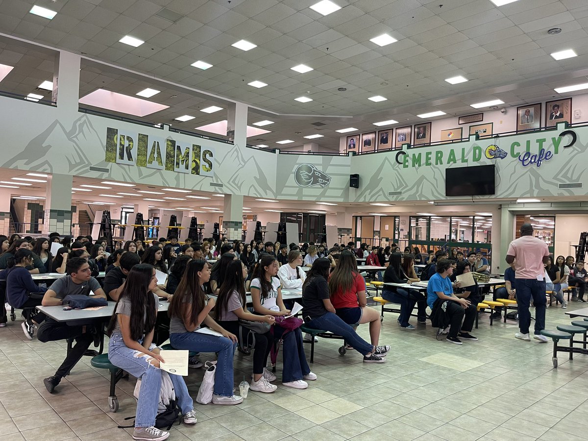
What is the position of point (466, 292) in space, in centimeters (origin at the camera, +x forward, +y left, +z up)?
(720, -289, -121)

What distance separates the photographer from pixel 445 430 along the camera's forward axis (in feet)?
11.6

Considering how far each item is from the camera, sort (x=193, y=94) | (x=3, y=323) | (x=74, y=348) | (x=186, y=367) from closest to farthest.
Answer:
(x=186, y=367) → (x=74, y=348) → (x=3, y=323) → (x=193, y=94)

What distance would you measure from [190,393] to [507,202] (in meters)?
16.0

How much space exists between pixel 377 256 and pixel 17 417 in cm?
1194

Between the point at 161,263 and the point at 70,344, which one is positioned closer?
the point at 70,344

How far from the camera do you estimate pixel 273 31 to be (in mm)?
11508

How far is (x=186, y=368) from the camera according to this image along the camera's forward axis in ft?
10.6

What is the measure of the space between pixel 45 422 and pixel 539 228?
1785cm

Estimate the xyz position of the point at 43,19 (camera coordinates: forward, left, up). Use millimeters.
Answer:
(11250, 6535, 5255)

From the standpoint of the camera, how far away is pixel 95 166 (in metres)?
13.9

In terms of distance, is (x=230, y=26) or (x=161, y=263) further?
(x=230, y=26)

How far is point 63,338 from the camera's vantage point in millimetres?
3951

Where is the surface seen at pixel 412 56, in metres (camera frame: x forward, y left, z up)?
(12.73, -3.51, 4.86)

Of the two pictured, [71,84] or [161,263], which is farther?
[71,84]

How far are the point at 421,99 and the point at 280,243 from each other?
792cm

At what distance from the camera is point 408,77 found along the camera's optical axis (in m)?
14.5

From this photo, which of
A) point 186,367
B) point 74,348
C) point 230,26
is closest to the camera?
point 186,367

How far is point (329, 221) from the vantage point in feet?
82.8

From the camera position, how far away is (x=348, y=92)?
53.3ft

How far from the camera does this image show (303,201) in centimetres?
2055

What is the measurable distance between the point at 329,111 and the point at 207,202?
29.7ft

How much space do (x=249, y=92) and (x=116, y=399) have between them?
14543 millimetres
